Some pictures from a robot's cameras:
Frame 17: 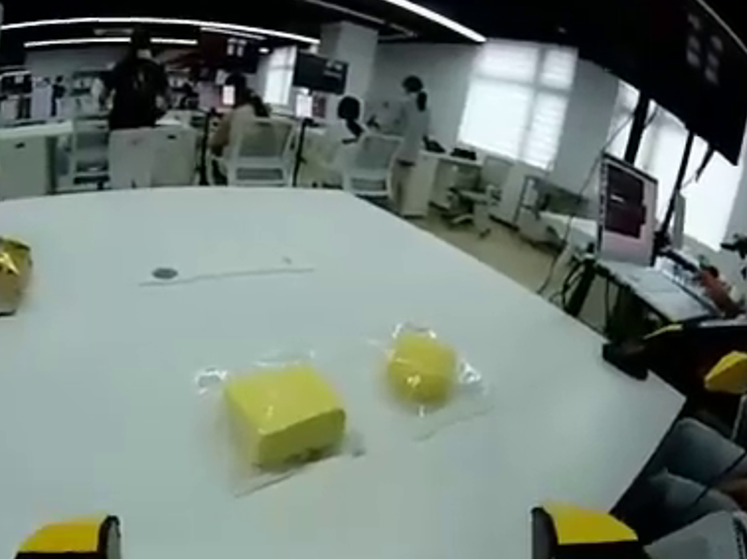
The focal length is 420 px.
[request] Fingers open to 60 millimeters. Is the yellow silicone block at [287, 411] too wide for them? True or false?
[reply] true
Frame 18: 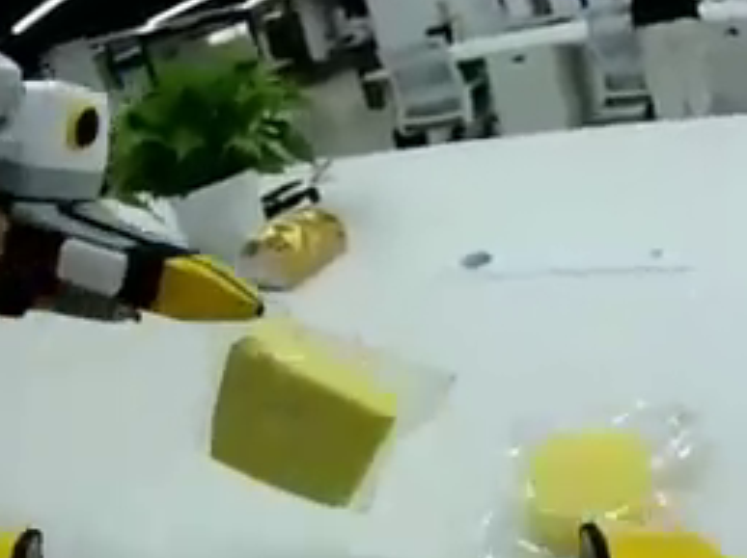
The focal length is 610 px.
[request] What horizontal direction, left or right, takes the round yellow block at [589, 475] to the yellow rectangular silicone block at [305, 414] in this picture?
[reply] left
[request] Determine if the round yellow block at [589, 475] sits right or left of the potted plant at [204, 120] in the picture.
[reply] right
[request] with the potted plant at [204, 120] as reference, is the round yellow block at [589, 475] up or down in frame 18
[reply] down
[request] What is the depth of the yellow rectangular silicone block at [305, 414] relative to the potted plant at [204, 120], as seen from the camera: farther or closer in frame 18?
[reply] closer
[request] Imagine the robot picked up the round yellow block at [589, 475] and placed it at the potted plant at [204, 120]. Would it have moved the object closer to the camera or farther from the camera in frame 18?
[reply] farther
